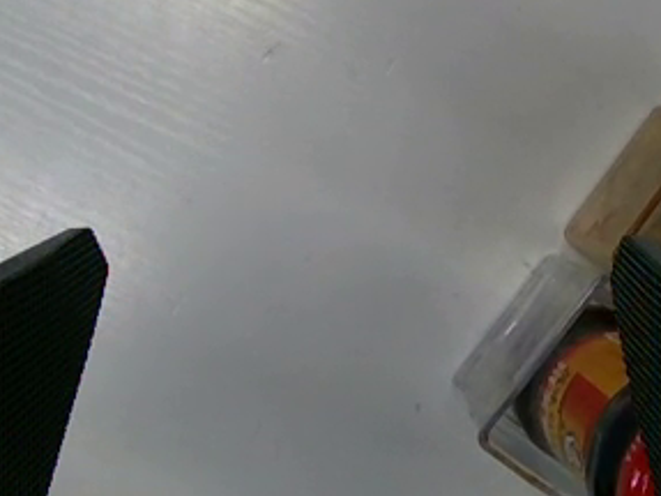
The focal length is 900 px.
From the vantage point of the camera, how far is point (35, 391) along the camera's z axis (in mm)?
131

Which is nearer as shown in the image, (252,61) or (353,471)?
(252,61)

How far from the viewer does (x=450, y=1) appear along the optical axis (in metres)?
0.36

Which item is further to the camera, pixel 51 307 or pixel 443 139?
pixel 443 139

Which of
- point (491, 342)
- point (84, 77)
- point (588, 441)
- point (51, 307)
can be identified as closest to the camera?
point (51, 307)

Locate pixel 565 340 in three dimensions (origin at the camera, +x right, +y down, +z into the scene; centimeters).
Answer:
(9.1, 3.5, 34.9)

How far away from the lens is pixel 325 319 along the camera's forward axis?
1.248ft

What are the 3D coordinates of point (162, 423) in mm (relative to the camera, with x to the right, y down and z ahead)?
(-68, 70, 382)

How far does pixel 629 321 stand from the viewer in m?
0.14

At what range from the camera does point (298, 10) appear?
1.174ft

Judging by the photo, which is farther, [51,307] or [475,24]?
[475,24]

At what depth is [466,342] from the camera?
1.271 ft

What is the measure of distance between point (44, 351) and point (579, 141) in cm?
29.0

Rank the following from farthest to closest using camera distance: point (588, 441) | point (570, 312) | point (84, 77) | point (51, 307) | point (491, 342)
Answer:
point (491, 342) → point (84, 77) → point (570, 312) → point (588, 441) → point (51, 307)

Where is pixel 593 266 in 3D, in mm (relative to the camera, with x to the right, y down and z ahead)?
(103, 7, 350)

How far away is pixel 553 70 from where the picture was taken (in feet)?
1.22

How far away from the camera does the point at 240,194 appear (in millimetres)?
369

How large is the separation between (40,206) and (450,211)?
165mm

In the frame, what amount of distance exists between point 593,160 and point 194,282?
0.573 ft

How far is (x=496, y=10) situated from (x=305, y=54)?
0.269 ft

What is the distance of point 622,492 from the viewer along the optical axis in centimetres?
26.3

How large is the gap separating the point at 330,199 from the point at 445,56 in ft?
0.25

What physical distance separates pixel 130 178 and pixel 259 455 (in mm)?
126
